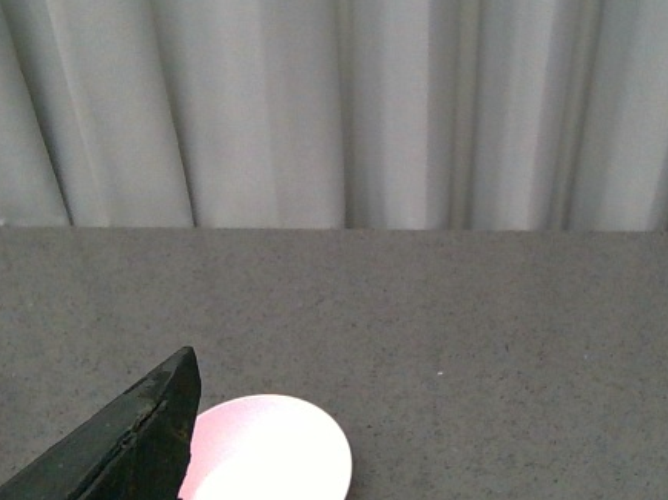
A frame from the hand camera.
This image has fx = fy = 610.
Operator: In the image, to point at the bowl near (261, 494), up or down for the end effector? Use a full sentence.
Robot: For pointing at the bowl near (261, 494), the required shift in the wrist image is down.
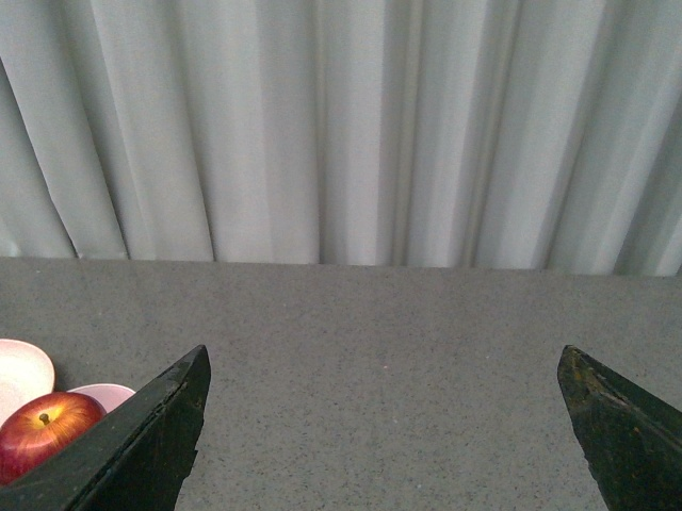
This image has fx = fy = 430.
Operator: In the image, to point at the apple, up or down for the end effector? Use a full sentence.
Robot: For pointing at the apple, the required shift in the wrist image is down.
